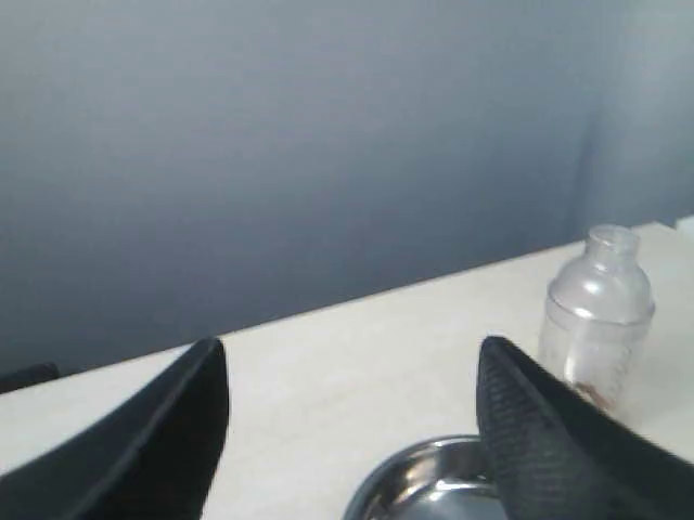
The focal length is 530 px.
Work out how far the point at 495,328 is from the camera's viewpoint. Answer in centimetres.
About 70.0 centimetres
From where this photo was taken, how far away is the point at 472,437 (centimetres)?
About 47.9 centimetres
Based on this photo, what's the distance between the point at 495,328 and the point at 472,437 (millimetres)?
About 243 millimetres
